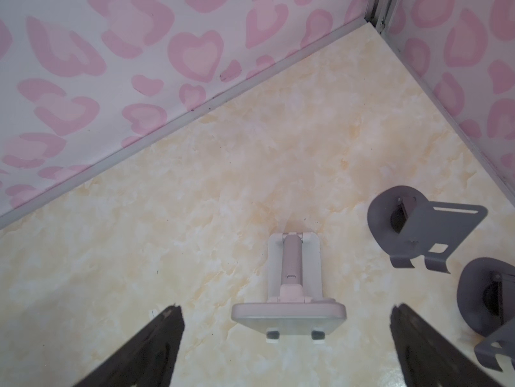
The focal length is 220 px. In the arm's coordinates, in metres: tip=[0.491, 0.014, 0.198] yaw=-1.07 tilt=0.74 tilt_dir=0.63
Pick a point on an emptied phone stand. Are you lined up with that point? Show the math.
Emptied phone stand: at (296, 311)
Going straight down, the gripper lands at: (289, 303)
Error right in the picture ~ 0.004 m
Error up in the picture ~ -0.003 m
Picture right, in the arm's axes = (cos(yaw), sin(yaw)) = (cos(-1.07), sin(-1.07)) = (0.480, -0.877)
Picture up, in the arm's axes = (-sin(yaw), cos(yaw)) = (0.877, 0.480)
Move = error right * picture right + error up * picture up = 0.004 * (0.480, -0.877) + (-0.003) * (0.877, 0.480) = (-0.001, -0.005) m
New position = tip + move = (0.491, 0.014) + (-0.001, -0.005) = (0.490, 0.009) m
Distance to move = sqrt((-0.001)**2 + (-0.005)**2) = 0.005 m
Lined up (within 0.02 m)? 0.005 < 0.02, so yes
